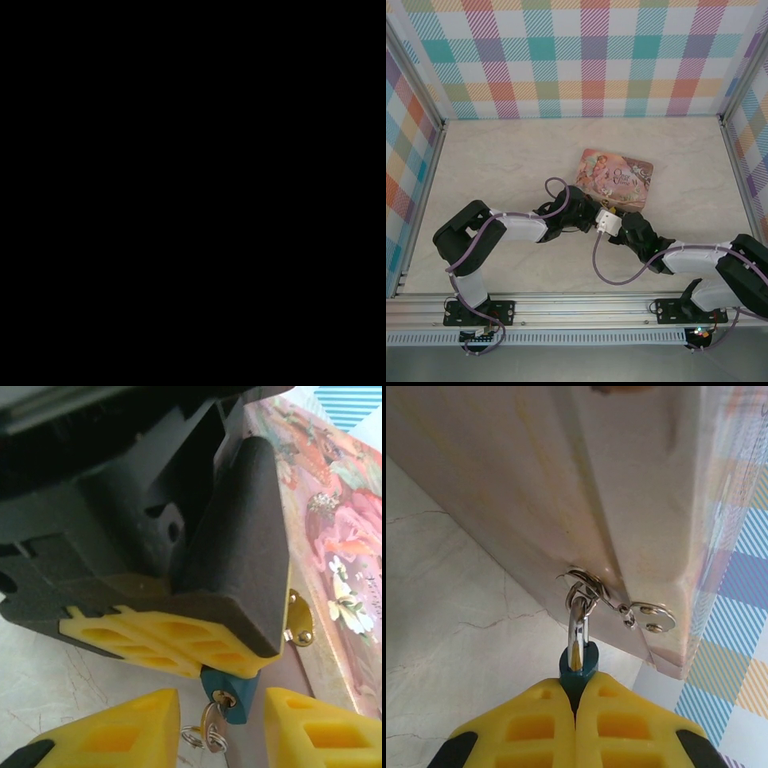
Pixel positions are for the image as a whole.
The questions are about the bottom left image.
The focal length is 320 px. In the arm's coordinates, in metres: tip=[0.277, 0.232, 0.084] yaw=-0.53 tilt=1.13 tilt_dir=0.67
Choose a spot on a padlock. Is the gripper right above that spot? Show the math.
Padlock: pixel (236, 697)
Where the gripper would land: (214, 707)
Error right in the image ~ 0.003 m
Error up in the image ~ 0.002 m
Image right, in the arm's axes = (cos(yaw), sin(yaw)) = (cos(-0.53), sin(-0.53)) = (0.863, -0.506)
Image up, in the arm's axes = (-sin(yaw), cos(yaw)) = (0.506, 0.863)
Move = error right * image right + error up * image up = 0.003 * (0.863, -0.506) + 0.002 * (0.506, 0.863) = (0.004, 0.000) m
New position = tip + move = (0.277, 0.232) + (0.004, 0.000) = (0.281, 0.232) m
Length of the move = sqrt(0.004**2 + 0.000**2) = 0.004 m
Lined up (within 0.02 m)? 0.004 < 0.02, so yes
